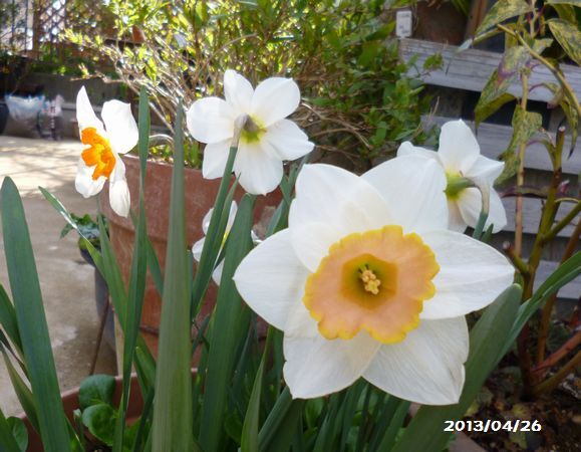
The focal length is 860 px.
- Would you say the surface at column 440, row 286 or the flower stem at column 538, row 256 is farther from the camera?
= flower stem at column 538, row 256
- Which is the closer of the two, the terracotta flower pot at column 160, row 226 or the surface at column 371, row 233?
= surface at column 371, row 233
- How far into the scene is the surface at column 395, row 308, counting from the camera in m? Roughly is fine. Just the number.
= 0.50
